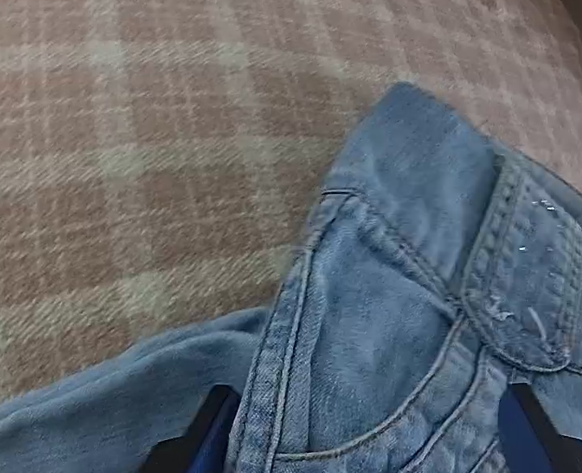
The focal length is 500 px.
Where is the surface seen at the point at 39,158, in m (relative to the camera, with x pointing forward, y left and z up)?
(0.143, 0.081, 0.025)

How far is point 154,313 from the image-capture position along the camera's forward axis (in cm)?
14.6

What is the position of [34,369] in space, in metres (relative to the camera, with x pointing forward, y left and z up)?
(0.122, 0.073, -0.035)

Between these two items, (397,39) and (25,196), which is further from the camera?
(397,39)

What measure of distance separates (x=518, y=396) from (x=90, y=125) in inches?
5.87

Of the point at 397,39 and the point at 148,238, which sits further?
the point at 397,39

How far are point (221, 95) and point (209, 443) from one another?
0.135 metres

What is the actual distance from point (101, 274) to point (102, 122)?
5.2cm

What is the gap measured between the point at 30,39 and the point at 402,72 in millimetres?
180

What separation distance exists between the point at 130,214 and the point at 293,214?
59 millimetres

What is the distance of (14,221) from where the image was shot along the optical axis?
5.27 inches

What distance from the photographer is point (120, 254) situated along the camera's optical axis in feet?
0.485

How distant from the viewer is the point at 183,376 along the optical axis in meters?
0.125

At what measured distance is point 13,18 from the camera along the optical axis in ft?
0.489

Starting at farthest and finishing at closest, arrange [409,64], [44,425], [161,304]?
[409,64] → [161,304] → [44,425]

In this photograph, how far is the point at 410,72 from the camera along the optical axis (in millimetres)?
250

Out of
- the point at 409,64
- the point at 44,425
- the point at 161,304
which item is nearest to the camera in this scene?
the point at 44,425

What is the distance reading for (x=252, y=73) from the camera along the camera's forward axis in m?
0.198

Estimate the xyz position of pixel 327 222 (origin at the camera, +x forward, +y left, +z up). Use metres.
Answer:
(0.148, -0.011, 0.004)

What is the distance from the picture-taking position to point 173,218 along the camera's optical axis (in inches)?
6.32

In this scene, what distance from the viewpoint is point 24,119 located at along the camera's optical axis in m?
0.144

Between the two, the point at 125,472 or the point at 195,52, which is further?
the point at 195,52

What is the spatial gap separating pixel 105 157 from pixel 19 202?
0.033 meters
